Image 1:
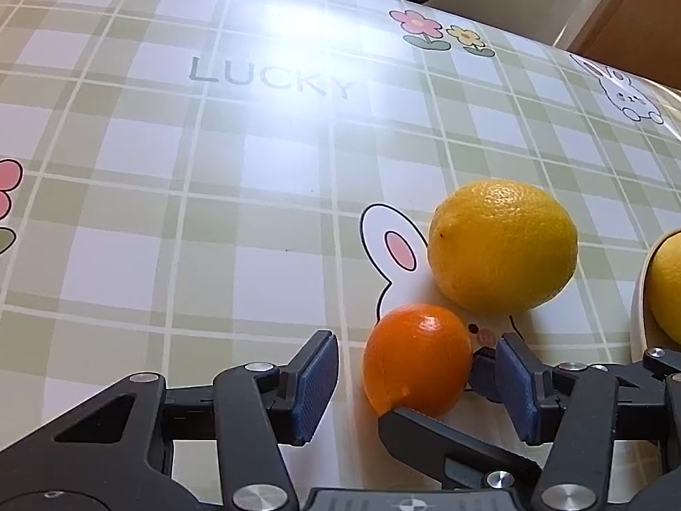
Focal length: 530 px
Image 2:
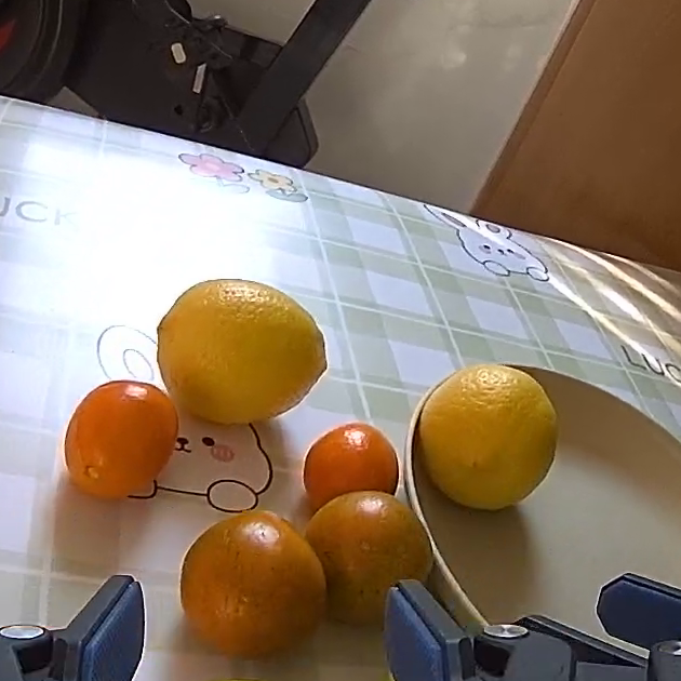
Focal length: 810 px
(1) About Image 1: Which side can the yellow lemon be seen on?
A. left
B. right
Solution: B.
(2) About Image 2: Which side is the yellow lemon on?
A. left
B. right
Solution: A.
